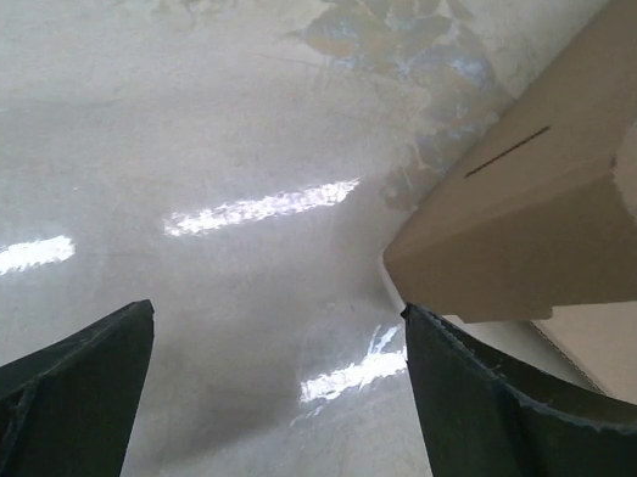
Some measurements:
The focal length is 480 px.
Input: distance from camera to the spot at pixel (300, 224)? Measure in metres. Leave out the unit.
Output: 0.211
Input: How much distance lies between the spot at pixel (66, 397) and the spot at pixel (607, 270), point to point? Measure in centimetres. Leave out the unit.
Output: 11.8
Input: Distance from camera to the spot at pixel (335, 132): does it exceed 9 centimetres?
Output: yes
